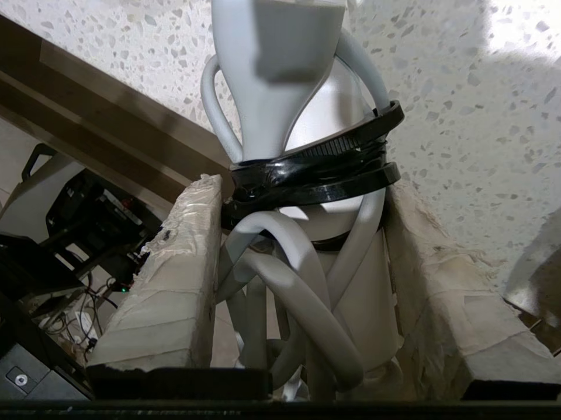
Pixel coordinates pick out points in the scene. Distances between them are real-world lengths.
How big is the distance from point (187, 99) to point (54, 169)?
2.967 ft

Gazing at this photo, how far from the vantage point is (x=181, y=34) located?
0.17m

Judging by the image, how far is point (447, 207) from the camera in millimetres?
176

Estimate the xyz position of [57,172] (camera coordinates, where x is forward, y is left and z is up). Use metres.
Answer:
(0.915, 0.554, 0.094)

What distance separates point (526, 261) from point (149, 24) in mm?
209

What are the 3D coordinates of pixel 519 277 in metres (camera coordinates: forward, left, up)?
(0.179, -0.113, -0.032)

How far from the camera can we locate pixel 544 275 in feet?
0.58

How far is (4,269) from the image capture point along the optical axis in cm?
50.0

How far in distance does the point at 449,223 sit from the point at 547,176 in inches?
1.70

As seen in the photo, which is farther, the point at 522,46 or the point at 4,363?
the point at 4,363

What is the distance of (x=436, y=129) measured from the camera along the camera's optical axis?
16.4cm

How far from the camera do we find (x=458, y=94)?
157mm

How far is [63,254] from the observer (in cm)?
84.8

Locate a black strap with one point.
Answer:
[316,169]

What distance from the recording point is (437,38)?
152 mm

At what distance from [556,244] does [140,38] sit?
21.5cm

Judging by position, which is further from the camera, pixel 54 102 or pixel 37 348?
pixel 54 102

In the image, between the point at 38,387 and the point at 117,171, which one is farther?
the point at 117,171
